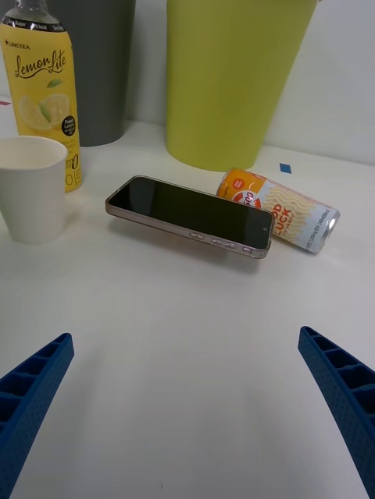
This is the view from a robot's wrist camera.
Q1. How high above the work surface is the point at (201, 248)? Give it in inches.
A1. 0.0

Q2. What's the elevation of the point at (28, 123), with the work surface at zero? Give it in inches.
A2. 3.2

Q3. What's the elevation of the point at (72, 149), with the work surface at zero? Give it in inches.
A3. 2.0

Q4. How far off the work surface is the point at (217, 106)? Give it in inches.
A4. 3.8

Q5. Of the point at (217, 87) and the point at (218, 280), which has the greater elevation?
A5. point at (217, 87)

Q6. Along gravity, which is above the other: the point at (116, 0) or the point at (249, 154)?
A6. point at (116, 0)

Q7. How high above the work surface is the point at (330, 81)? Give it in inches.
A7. 5.1

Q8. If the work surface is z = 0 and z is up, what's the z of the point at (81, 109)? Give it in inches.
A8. 2.3

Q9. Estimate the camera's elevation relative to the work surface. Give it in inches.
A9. 7.8

